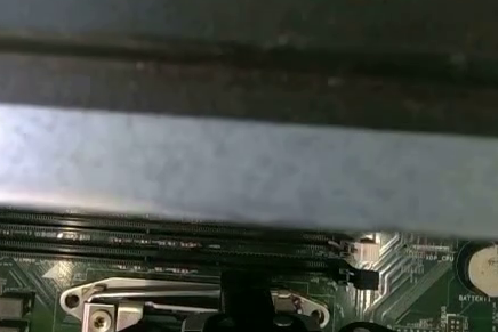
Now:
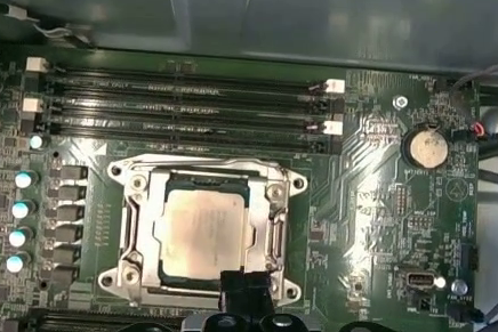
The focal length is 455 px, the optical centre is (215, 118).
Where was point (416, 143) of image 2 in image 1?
[476, 262]
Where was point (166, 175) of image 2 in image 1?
[138, 310]
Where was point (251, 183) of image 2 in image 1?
hidden
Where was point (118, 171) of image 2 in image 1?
[74, 301]
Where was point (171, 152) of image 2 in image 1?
[146, 274]
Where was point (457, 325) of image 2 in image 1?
out of view
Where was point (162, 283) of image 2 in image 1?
out of view
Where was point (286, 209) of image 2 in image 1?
out of view
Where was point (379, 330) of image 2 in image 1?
on the gripper
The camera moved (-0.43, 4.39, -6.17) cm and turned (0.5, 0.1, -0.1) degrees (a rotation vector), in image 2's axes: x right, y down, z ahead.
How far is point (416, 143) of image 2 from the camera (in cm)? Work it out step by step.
Same point in image 1: (476, 262)
Lens distortion: small
Corrected for the turn = (476, 262) rotated by (-0.5, -0.1, 0.1) degrees = (475, 267)
Parallax in y = 267 - 143 = 124 px
Pixels from centre = 267 - 118 = 149 px
Depth = (focal length · move down - pixels from centre · move ahead) / parallax = (455 · 4.39 - 149 · (-6.17)) / 124 = (1997.45 - (-919.33)) / 124 = 2916.78 / 124 = 23.5 cm
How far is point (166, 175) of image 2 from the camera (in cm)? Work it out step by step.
Same point in image 1: (138, 310)
Lens distortion: small
Corrected for the turn = (138, 310) rotated by (-0.5, -0.1, 0.1) degrees = (137, 315)
Parallax in y = 315 - 175 = 140 px
Pixels from centre = 315 - 118 = 197 px
Depth = (focal length · move down - pixels from centre · move ahead) / parallax = (455 · 4.39 - 197 · (-6.17)) / 140 = (1997.45 - (-1215.49)) / 140 = 3212.94 / 140 = 22.9 cm
